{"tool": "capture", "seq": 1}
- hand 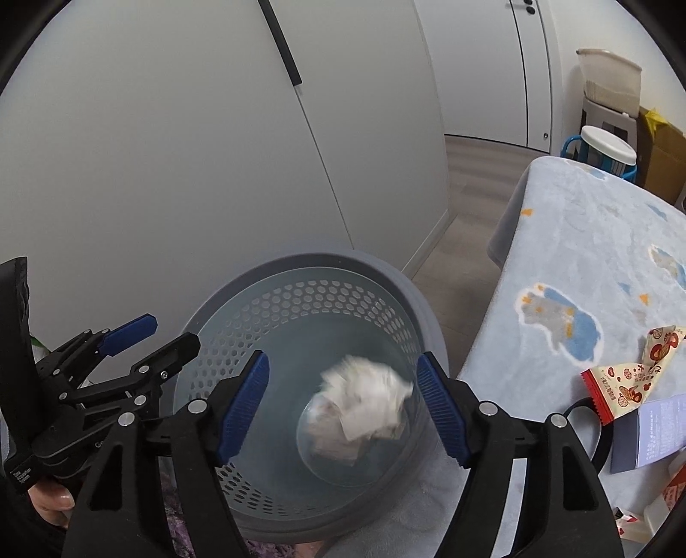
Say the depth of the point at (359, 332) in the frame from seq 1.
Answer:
Approx. 31.9 cm.
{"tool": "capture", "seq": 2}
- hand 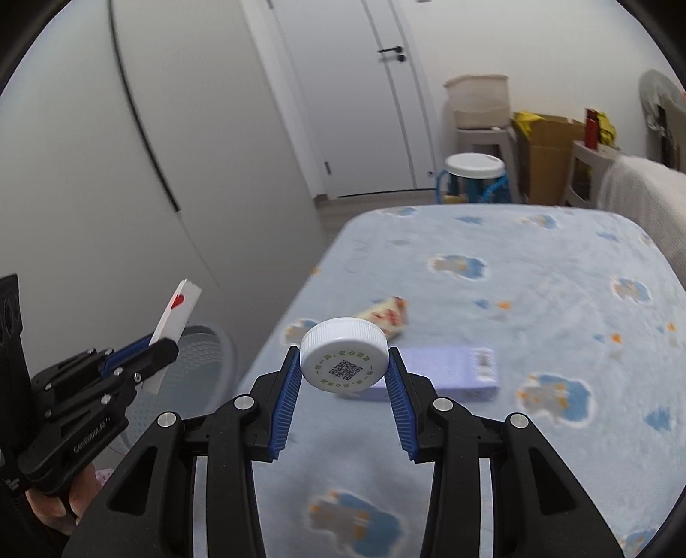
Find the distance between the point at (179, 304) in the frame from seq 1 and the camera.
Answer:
Approx. 31.5 cm.
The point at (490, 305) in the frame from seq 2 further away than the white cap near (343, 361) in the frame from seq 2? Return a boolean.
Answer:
True
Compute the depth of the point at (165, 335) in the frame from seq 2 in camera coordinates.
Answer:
Approx. 15.1 cm.
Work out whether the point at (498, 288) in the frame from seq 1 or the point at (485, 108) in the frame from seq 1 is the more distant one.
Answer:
The point at (485, 108) in the frame from seq 1.
